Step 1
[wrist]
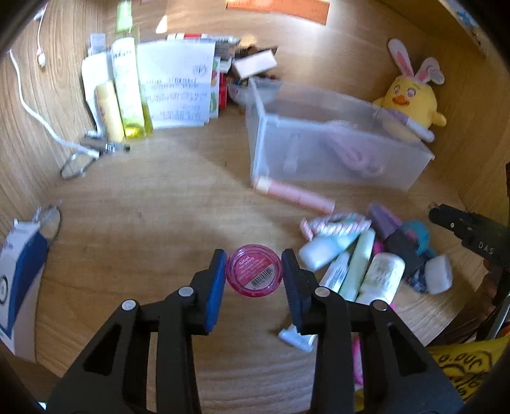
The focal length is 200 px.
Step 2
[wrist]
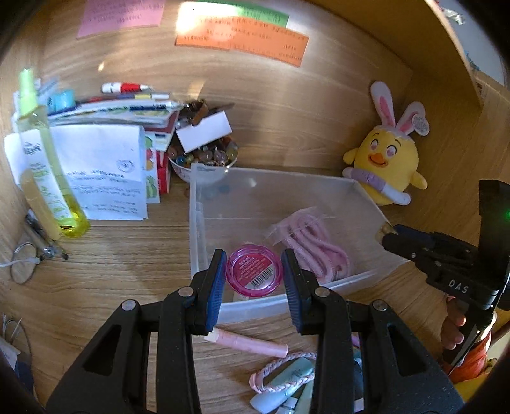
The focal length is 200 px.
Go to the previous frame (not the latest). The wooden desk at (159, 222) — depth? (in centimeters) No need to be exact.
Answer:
around 16cm
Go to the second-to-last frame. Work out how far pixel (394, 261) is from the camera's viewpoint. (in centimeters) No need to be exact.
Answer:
around 11cm
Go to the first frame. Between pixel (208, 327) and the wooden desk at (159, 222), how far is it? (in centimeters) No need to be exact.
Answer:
around 12cm
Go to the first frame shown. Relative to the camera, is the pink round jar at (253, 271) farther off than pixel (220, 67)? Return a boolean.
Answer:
false
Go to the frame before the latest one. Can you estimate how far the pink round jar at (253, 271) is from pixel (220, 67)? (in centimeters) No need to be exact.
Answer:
around 29cm
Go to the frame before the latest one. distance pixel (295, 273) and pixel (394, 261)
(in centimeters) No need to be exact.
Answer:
around 9cm
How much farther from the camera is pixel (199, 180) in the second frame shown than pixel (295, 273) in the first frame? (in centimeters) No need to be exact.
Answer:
13cm
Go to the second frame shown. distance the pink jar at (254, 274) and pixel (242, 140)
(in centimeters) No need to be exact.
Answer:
around 29cm
